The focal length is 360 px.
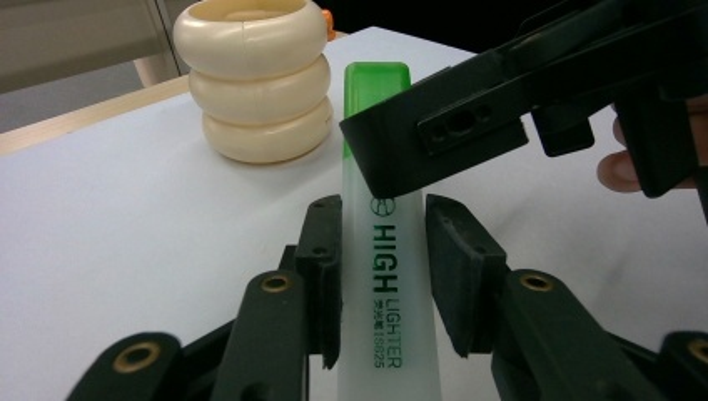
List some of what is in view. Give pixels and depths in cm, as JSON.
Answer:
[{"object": "highlighter", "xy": [388, 276], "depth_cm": 8.2}]

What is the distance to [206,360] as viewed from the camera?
64mm

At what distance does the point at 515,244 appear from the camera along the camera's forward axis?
0.696ft

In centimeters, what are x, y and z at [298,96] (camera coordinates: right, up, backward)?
(-3.6, 6.9, -24.0)

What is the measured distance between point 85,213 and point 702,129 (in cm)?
31.1

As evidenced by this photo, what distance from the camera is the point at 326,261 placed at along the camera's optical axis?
69mm

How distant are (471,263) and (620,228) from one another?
0.209 metres

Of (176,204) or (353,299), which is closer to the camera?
(353,299)

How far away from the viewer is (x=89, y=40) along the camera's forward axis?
119.7 cm

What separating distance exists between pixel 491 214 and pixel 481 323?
0.173m

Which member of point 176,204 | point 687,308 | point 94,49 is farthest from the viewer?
point 94,49

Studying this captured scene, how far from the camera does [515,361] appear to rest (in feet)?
0.213

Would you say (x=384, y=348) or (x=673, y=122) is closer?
(x=384, y=348)

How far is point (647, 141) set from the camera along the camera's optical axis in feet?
0.316

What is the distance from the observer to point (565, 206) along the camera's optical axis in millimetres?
237

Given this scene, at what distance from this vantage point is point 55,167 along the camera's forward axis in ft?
0.897

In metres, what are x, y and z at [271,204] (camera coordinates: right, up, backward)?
(-0.054, -0.003, -0.240)

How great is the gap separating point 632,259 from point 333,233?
20.7 cm
